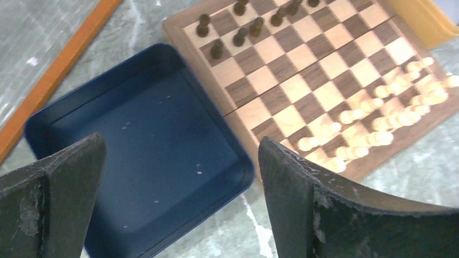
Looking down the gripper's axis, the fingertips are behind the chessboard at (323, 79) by 17.1 cm.
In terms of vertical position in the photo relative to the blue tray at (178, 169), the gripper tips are further up.
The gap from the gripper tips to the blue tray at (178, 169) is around 20.4 cm.
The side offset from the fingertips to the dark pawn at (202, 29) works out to 1.6 cm right.
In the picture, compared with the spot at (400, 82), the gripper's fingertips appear lower.
